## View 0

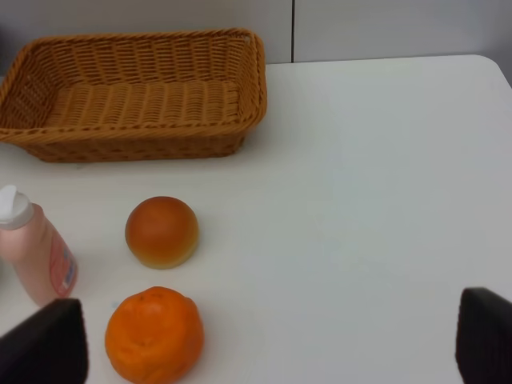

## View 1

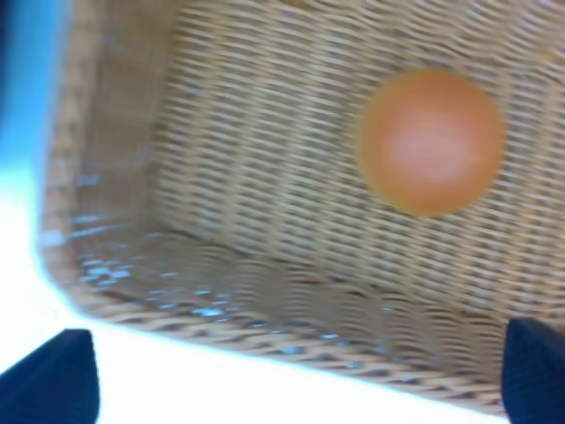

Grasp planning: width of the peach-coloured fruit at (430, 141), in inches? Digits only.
2.6

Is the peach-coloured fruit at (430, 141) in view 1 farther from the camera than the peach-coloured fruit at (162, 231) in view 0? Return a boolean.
False

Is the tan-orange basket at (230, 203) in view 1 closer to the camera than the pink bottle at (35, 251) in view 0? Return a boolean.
True

